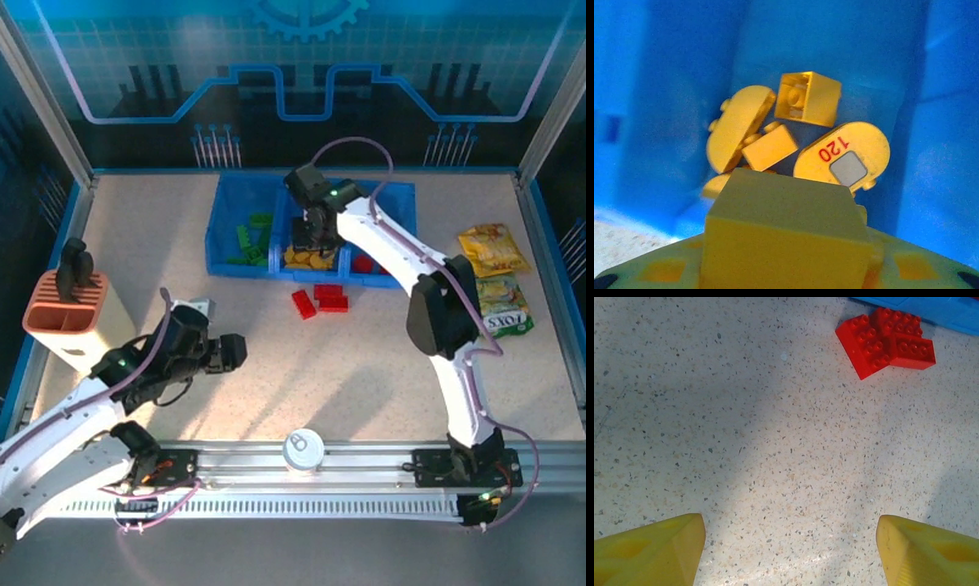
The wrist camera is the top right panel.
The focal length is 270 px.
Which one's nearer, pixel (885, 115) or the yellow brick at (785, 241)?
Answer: the yellow brick at (785, 241)
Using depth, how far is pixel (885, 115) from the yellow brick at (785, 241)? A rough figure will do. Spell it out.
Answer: sixteen centimetres
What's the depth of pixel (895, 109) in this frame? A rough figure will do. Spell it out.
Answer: nineteen centimetres
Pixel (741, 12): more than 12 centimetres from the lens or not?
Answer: yep
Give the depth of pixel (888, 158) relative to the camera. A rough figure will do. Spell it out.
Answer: sixteen centimetres
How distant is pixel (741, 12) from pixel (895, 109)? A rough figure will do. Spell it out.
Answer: thirteen centimetres
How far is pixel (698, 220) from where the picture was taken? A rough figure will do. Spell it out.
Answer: sixteen centimetres
